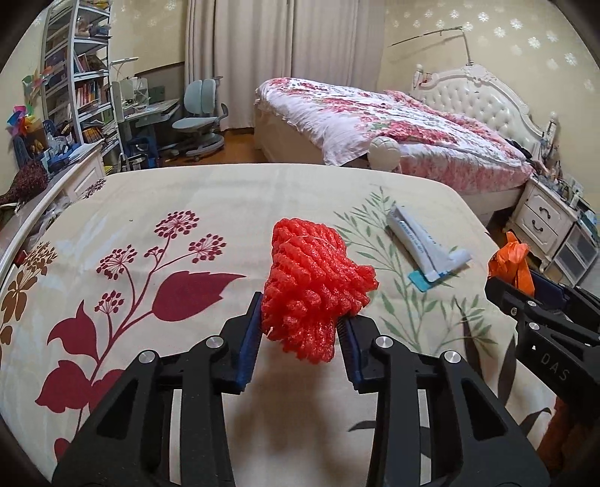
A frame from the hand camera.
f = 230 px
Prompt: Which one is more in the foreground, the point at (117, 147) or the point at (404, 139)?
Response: point at (404, 139)

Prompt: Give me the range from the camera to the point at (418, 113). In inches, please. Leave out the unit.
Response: 47

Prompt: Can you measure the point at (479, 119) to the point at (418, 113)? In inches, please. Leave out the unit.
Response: 45

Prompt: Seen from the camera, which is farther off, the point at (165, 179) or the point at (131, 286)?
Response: point at (165, 179)

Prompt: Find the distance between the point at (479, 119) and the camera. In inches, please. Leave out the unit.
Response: 61

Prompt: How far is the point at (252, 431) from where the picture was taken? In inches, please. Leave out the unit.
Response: 4

